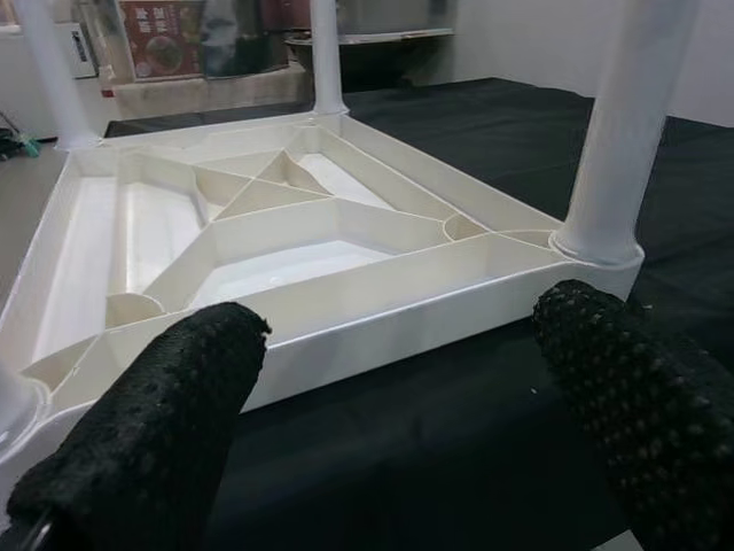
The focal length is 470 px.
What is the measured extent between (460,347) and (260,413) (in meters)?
0.113

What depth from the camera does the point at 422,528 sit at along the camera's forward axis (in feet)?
0.658

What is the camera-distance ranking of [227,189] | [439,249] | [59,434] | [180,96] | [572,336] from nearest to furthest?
[572,336], [59,434], [439,249], [227,189], [180,96]

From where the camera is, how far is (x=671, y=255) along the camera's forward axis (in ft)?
1.154

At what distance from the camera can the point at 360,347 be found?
237mm

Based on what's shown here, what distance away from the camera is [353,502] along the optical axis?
19.5 centimetres

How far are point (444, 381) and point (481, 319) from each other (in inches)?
1.71

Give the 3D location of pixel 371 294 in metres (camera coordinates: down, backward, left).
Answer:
(0.011, -0.272, 0.000)

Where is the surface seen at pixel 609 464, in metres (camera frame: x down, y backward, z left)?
(0.031, -0.077, -0.039)

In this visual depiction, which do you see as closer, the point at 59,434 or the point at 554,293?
the point at 554,293

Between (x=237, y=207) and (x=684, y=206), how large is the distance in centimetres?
40.5

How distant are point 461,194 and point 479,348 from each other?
19.3 cm

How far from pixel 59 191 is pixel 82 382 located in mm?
314

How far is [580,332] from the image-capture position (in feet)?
0.286

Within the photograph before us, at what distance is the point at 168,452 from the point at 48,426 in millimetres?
151

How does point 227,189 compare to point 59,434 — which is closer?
point 59,434

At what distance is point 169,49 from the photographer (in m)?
1.268

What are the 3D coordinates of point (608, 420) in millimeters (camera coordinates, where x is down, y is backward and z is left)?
(24, -78, -39)

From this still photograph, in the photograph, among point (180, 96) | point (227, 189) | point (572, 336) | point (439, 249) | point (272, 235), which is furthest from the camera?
point (180, 96)

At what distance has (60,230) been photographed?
399 mm

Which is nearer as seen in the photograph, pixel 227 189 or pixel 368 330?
pixel 368 330

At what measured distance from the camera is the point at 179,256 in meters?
0.309

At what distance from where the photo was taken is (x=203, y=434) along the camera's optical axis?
0.070 m
